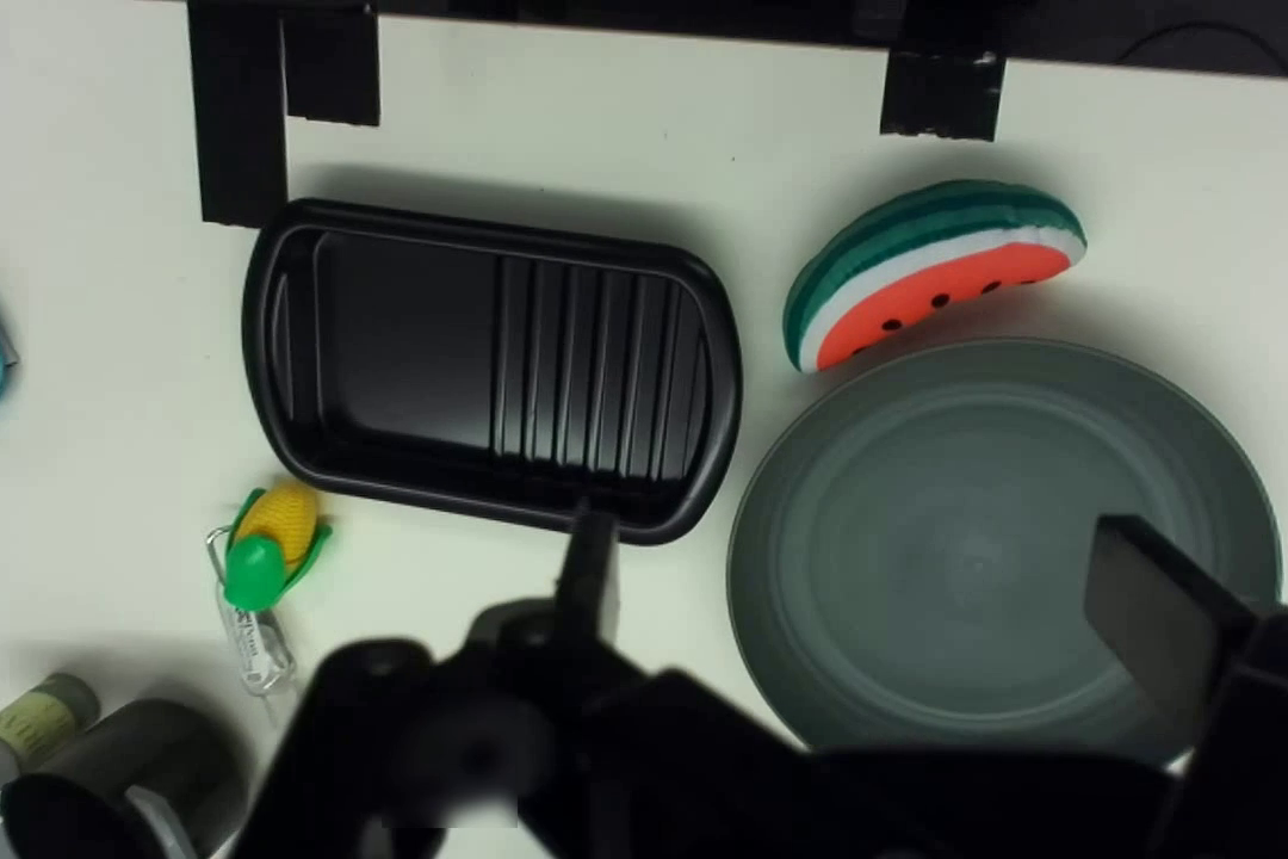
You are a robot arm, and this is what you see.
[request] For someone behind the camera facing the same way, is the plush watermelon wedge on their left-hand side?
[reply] No.
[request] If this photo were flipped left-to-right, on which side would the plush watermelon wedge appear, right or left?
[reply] Left.
